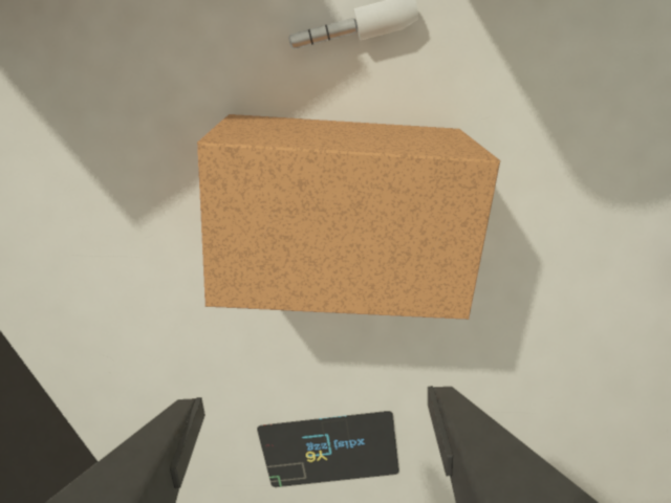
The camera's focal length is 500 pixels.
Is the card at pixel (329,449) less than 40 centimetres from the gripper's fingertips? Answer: yes
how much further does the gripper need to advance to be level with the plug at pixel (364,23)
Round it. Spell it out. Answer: twelve centimetres
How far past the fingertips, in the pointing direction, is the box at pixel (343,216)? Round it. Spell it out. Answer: seven centimetres
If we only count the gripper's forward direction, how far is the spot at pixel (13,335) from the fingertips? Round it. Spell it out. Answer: thirteen centimetres
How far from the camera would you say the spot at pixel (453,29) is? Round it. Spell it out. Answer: twenty-two centimetres
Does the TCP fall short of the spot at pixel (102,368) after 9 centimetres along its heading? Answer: yes
